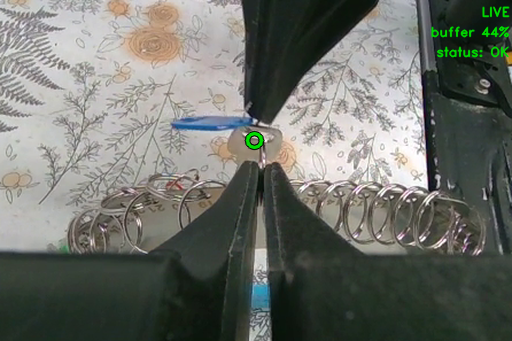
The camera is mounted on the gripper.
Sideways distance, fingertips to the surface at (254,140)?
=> 3 mm left
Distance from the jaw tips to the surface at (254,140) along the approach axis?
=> approx. 37 mm
